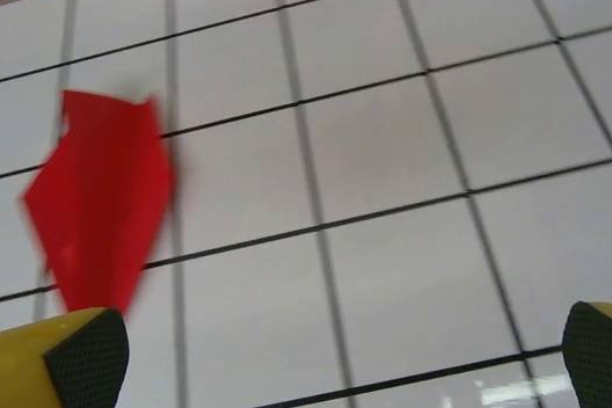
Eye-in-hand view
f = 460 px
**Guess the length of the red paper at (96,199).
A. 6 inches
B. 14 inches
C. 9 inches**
A

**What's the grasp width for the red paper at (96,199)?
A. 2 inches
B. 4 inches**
B

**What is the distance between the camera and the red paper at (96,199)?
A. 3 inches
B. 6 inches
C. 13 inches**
C

